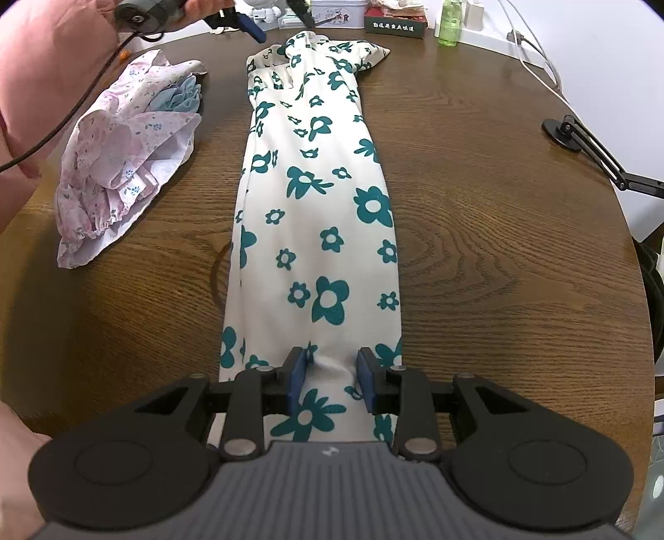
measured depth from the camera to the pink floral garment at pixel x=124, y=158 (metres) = 0.233
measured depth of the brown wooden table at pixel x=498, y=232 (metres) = 0.226
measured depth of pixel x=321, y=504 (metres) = 0.041
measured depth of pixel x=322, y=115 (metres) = 0.259
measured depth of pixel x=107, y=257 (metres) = 0.240
